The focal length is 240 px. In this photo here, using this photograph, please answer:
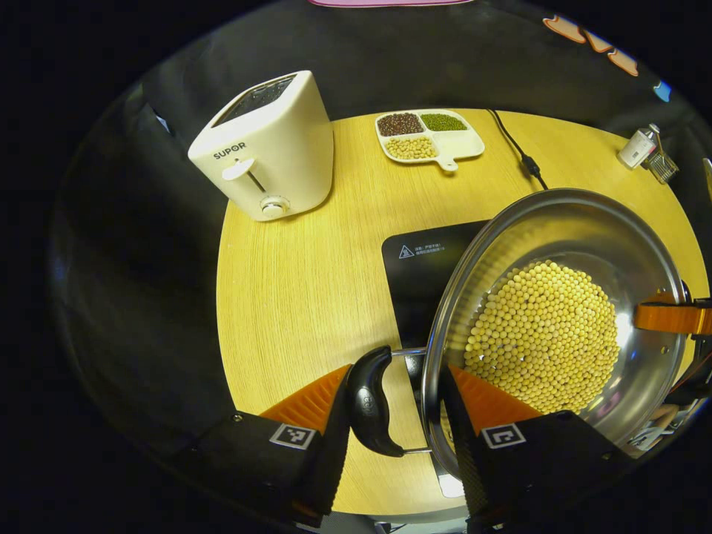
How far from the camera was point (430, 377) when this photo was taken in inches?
4.48

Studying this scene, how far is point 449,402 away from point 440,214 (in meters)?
0.234

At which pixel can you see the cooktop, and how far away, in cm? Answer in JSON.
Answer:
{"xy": [429, 274], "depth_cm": 23.5}

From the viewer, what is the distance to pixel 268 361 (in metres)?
0.249

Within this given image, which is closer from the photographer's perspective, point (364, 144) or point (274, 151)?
point (274, 151)

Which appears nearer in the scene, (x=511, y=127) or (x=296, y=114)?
(x=296, y=114)

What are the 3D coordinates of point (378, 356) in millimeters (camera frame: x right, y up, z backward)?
(12, -61, -133)

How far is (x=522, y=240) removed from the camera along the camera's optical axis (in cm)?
15.2

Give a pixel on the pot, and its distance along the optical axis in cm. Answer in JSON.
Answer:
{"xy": [562, 311], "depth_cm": 15.6}

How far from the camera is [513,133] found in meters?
0.285

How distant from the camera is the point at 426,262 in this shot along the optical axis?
24.0 cm

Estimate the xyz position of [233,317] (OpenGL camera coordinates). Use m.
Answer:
(-0.163, -0.071, -0.276)

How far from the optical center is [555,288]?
0.529 feet

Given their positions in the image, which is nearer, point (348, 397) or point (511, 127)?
point (348, 397)

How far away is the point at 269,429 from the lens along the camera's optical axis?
69 millimetres

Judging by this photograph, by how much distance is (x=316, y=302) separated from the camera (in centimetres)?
25.8

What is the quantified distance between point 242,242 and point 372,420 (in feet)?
0.988

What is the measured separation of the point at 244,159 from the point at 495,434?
29.5 centimetres

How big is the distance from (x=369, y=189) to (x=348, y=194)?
30 mm
